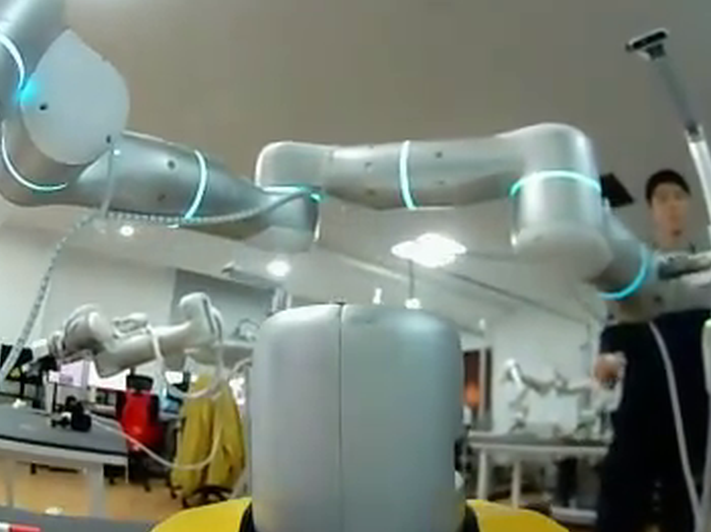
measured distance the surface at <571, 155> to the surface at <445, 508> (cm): 52.0
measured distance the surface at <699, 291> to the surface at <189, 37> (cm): 236.2
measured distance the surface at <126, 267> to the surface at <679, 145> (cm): 513.8
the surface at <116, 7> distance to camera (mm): 1641
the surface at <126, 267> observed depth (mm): 4233
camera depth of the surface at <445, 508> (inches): 3.0
